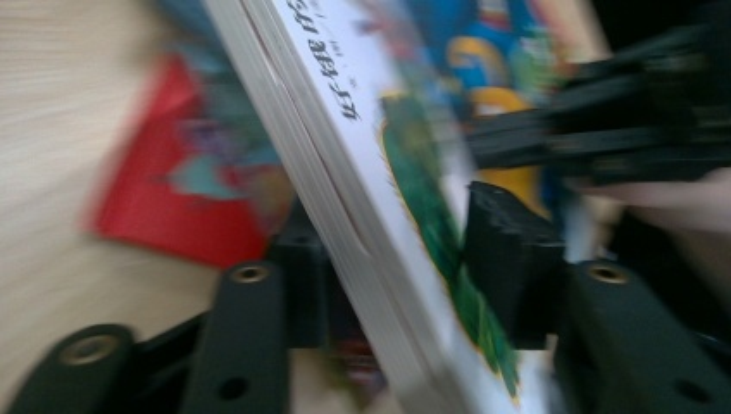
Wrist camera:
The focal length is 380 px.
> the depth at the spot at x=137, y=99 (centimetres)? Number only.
14.0
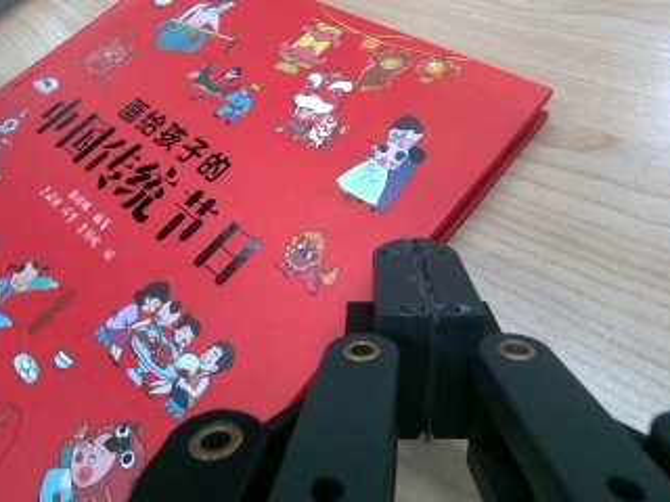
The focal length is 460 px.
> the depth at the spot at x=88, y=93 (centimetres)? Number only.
17.3
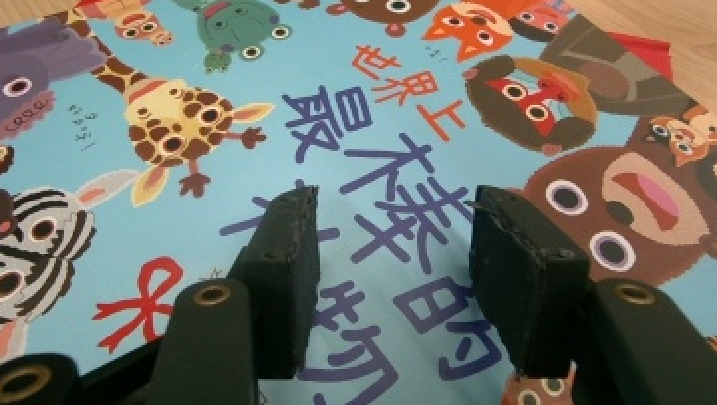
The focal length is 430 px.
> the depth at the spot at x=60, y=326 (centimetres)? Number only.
10.3
